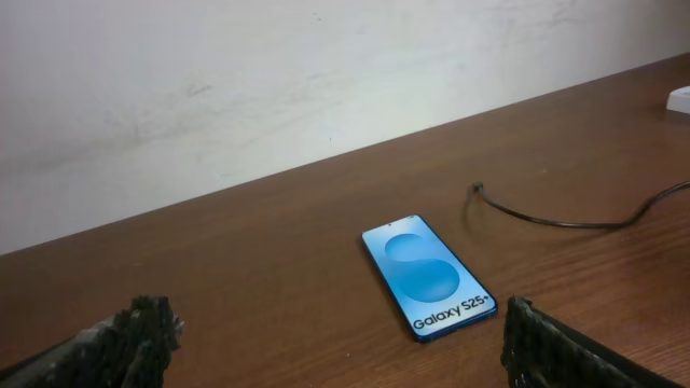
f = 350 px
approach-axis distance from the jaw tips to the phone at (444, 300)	160 millimetres
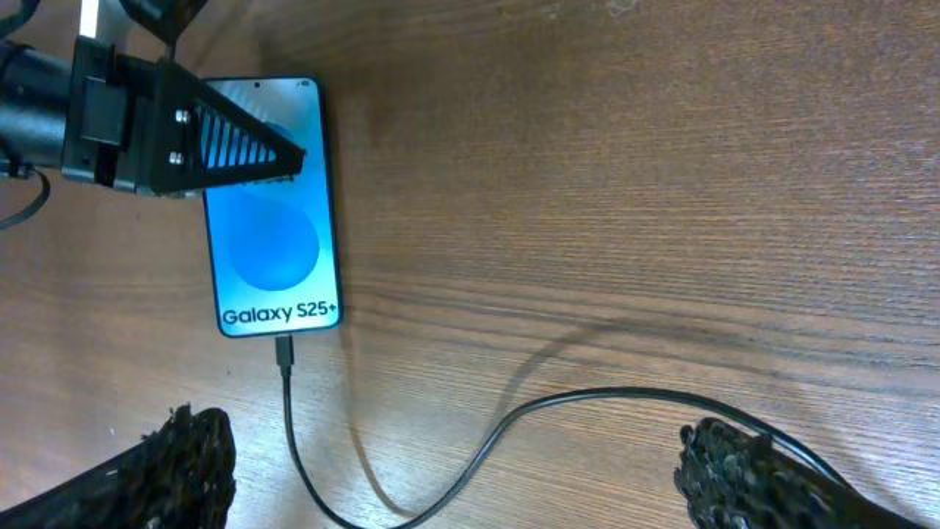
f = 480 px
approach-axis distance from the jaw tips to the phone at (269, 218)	210 millimetres
